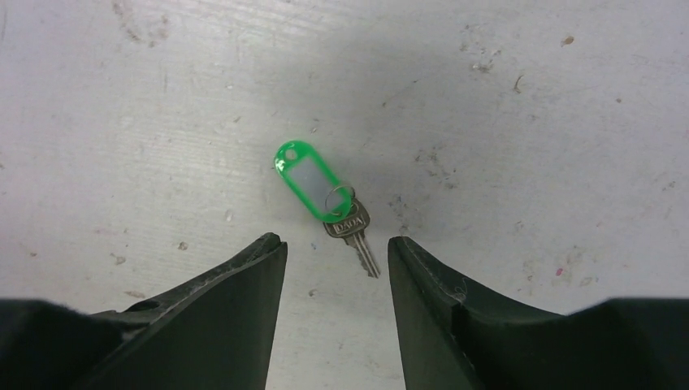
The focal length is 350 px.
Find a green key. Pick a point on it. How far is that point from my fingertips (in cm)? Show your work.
Where the fingertips would meet: at (334, 237), depth ≈ 14.9 cm
Green key: at (322, 191), depth ≈ 18.5 cm
Forward = object depth - fingertip depth = 18.5 - 14.9 = 3.6 cm
Right of the fingertips ≈ -0.7 cm
Down from the fingertips ≈ -2.0 cm
Distance = √(forward² + right² + down²) = √(3.6² + (-0.7)² + (-2.0)²) = 4.2 cm
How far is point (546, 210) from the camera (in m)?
0.197
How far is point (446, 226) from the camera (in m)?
0.197
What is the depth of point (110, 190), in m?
0.179
